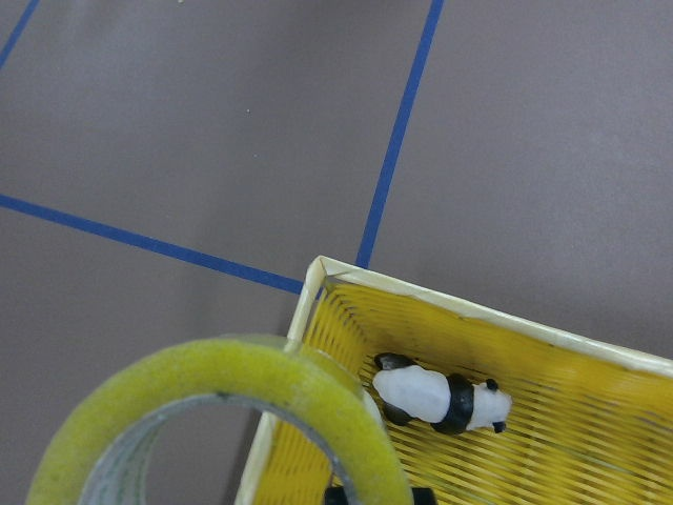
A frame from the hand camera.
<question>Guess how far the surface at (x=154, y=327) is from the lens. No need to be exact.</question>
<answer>~38 centimeters.</answer>
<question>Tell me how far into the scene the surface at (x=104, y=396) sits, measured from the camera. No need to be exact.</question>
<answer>~11 centimeters.</answer>
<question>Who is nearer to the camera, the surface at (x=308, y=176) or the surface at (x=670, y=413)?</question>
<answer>The surface at (x=670, y=413).</answer>
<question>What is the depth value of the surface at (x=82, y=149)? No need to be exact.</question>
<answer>~43 centimeters.</answer>
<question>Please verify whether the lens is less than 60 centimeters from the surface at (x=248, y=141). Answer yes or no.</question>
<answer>Yes.</answer>
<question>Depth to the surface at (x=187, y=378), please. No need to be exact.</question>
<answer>~11 centimeters.</answer>
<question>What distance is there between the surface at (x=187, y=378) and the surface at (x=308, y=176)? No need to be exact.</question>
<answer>~30 centimeters.</answer>
